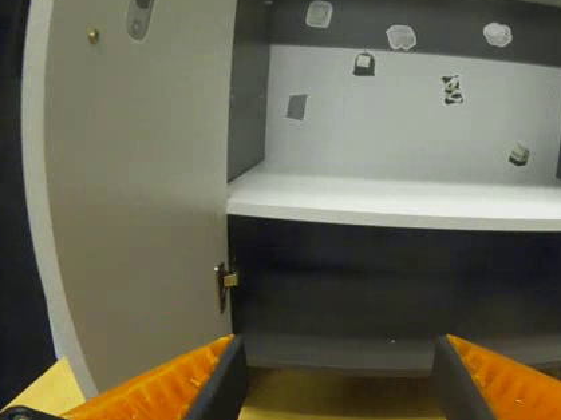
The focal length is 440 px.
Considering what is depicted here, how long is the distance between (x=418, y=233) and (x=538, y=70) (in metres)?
0.36

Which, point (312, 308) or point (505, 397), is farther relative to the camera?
point (312, 308)

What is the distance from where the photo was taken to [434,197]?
19.06 inches

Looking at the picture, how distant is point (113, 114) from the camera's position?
21.0cm

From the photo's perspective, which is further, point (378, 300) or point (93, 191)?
point (378, 300)

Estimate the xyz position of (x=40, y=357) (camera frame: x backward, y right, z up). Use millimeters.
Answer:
(-802, -544, -389)

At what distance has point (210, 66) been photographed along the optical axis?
331 millimetres

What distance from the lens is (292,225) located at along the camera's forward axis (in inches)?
26.02

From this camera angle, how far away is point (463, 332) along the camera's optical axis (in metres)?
0.49

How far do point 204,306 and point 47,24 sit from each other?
0.29 metres

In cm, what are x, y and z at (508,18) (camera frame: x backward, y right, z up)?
(-53.6, 35.2, 33.7)

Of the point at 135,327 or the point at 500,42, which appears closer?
the point at 135,327

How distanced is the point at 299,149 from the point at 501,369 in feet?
1.88

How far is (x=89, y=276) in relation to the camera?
20.4 centimetres

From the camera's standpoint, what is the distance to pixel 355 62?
599 millimetres

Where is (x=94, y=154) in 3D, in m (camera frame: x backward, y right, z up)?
(-0.200, -0.094, 0.029)

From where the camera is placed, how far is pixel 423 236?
2.093 feet

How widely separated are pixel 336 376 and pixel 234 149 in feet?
1.26

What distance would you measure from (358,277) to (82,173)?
20.33 inches

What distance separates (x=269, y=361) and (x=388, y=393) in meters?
0.21

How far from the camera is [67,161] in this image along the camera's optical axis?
0.590 ft

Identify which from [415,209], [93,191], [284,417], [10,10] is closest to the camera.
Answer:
[93,191]

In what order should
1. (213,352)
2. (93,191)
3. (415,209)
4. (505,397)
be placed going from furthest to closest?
(415,209), (93,191), (213,352), (505,397)
